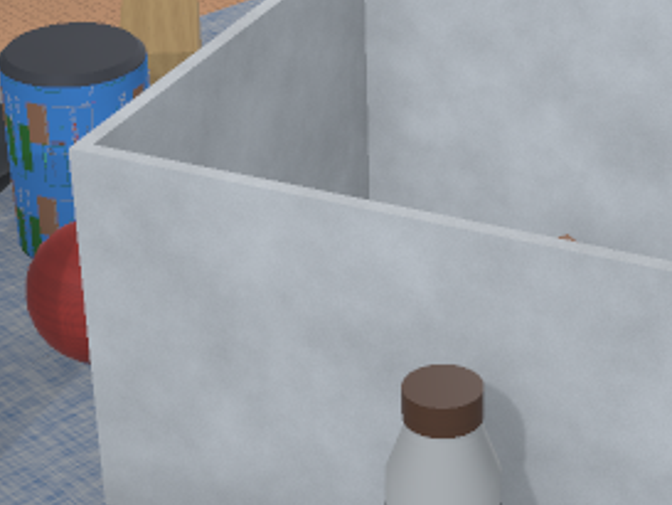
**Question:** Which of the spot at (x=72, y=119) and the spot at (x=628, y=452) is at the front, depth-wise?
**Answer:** The spot at (x=628, y=452).

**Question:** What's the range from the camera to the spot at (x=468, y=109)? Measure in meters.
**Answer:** Roughly 1.042 meters.

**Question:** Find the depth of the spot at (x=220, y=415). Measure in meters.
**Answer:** Roughly 0.859 meters.

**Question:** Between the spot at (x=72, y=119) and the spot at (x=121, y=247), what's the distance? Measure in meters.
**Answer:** Roughly 0.218 meters.

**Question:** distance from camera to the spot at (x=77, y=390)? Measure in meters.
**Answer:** Roughly 0.993 meters.

